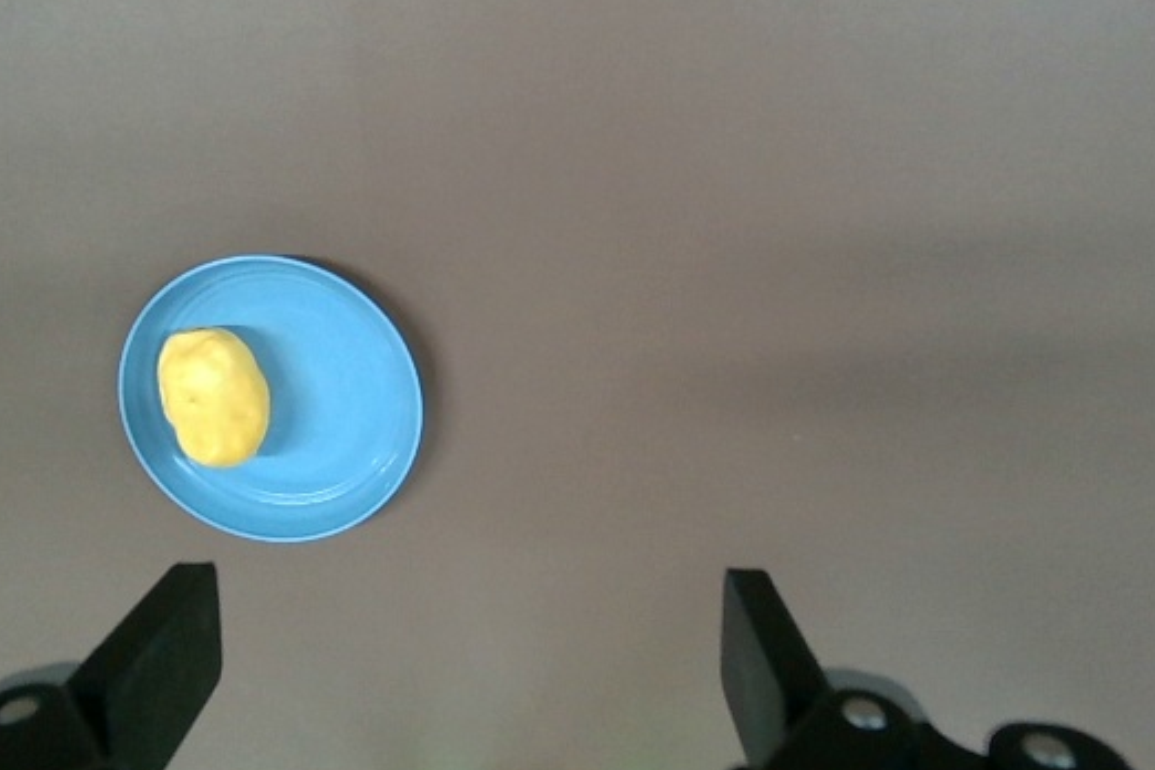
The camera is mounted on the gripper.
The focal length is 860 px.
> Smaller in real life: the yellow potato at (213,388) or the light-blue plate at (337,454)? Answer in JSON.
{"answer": "yellow potato"}
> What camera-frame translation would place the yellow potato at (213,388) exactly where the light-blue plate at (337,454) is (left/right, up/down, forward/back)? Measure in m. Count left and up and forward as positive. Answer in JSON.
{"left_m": -0.063, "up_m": -0.052, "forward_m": 0.055}
